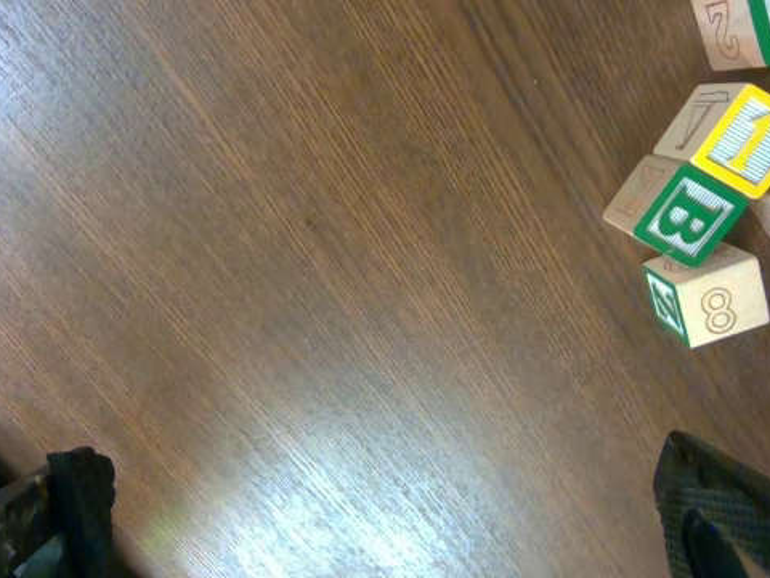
How much should the hand move in the plane perpendicular to the gripper's axis to point right at the green block at (693, 214)? Use metres.
0.119 metres right, 0.015 metres up
Which way is the yellow block at (761, 134), left or right of the gripper jaws?
right
How far does the pale wooden block at (711, 296) sit to either side of the jaws? Use metres.
0.132 metres right
Teleop check — nudging the hand 0.05 metres forward, would it still be short of the green block at (693, 214)?
yes
For the tool to point directly at the yellow block at (761, 134), does it move up or down in the camera picture?
up
How much more forward travel do the fingers need to be level with the pale wooden block at (711, 296)? Use metres.
~0.106 metres
